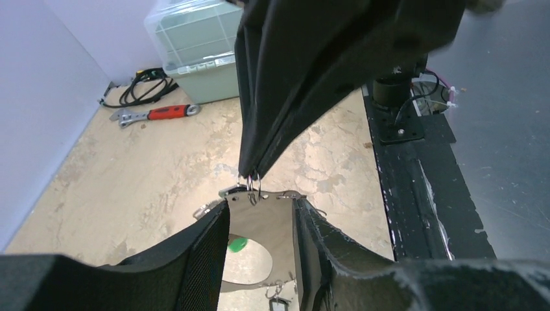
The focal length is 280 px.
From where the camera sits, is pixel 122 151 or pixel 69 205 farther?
pixel 122 151

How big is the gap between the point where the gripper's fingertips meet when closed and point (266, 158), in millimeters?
24

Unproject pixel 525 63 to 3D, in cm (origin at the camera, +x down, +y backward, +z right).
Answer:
(-17.1, -49.5, 44.3)

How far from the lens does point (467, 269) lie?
1.30 inches

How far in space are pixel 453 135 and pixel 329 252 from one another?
1.481 ft

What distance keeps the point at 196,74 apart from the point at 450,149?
490 mm

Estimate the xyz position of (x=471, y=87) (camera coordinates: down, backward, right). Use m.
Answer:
(-0.125, -0.491, 0.343)

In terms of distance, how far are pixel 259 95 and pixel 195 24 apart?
47.4cm

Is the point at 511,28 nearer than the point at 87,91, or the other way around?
the point at 511,28

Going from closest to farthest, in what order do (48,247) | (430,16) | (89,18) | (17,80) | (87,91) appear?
(430,16), (48,247), (17,80), (89,18), (87,91)

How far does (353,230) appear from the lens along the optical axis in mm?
395

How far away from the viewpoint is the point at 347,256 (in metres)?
0.077

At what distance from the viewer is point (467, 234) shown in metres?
0.348

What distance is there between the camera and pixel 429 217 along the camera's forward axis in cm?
37.5

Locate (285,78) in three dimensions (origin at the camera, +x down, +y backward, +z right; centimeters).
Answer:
(-3.0, -10.4, 0.2)

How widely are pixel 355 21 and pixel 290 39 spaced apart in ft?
0.066

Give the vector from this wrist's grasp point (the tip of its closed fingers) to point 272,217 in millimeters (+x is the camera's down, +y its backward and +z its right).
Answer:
(13, -28, 3)

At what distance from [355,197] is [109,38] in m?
0.788

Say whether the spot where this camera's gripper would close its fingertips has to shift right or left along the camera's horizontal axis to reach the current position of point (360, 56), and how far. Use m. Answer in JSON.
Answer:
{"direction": "right", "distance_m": 0.034}

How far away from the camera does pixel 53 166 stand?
0.673 meters

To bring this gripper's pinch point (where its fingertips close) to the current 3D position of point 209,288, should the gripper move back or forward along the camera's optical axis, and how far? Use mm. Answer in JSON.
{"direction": "back", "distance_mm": 51}

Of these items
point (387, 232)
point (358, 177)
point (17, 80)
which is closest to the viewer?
point (387, 232)

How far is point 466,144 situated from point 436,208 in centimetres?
12.5

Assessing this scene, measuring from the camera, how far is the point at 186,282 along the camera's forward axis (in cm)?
7.3

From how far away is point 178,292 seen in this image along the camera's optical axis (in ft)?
0.217

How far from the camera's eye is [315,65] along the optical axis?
99 millimetres

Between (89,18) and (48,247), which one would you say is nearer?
(48,247)
